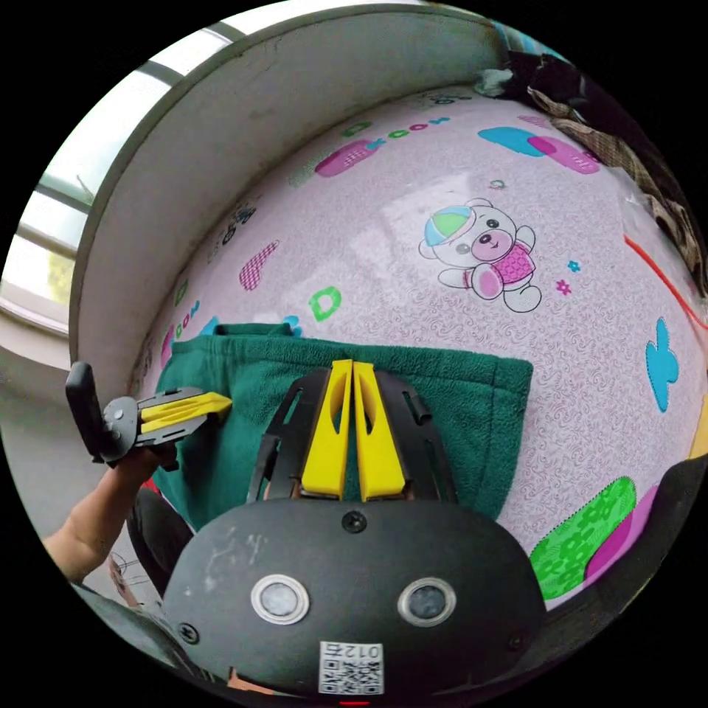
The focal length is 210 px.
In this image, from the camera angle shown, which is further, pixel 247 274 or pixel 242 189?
pixel 242 189

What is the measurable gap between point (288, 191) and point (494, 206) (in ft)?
1.285

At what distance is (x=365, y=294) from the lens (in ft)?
0.668

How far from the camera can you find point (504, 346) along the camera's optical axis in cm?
13.8

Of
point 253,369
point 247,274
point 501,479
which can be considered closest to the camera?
point 501,479

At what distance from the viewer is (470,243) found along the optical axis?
163mm

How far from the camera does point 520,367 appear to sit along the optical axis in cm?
10.0

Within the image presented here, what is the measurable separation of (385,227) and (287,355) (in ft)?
0.596

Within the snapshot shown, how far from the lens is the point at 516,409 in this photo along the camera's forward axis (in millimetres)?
98

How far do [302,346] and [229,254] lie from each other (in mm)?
391

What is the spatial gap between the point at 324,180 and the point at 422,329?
0.344 m

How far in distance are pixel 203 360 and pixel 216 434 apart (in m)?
0.107

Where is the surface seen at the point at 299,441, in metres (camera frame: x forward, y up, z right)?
(0.069, -0.029, -0.020)

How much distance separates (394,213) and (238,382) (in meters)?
0.268

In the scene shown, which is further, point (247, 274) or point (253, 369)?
point (247, 274)

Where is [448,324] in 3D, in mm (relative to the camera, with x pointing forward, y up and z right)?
(162, 32, 81)

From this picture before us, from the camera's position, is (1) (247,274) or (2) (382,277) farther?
(1) (247,274)

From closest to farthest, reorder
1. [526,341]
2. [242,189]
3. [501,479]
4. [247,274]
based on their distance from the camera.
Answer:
[501,479], [526,341], [247,274], [242,189]

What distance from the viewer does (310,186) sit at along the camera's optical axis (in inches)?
11.87

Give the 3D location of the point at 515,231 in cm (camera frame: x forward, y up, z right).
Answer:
(14.3, 13.0, 16.2)

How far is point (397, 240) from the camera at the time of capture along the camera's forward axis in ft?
0.653

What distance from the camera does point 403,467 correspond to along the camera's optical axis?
6.4cm

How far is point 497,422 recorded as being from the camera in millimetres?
102
